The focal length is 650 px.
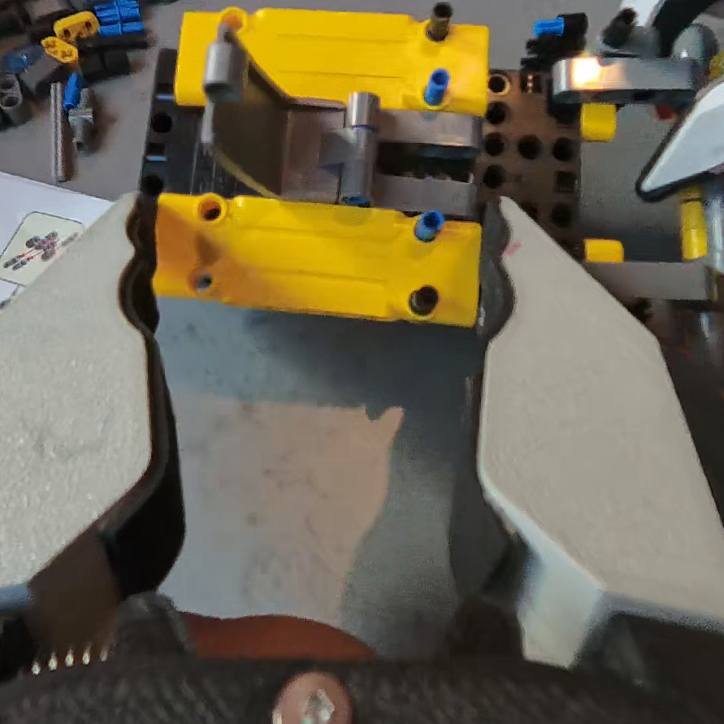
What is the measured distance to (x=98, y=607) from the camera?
0.234 feet

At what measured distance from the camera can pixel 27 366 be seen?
85 millimetres

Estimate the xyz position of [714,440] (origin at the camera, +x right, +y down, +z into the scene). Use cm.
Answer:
(4.1, 0.8, 8.2)

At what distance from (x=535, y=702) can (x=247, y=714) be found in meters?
0.022

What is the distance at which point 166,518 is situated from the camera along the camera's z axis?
78 millimetres

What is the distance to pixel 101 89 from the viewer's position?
0.680ft

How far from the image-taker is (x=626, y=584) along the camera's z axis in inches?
2.70

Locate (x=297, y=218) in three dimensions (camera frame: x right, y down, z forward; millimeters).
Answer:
(-14, -32, 135)

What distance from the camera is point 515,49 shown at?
22.2 cm

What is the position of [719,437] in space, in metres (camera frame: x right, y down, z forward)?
(0.042, 0.008, 0.083)

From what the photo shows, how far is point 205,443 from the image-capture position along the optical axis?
17.1 centimetres

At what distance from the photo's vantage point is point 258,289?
13.6 cm

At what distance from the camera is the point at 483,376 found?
89mm
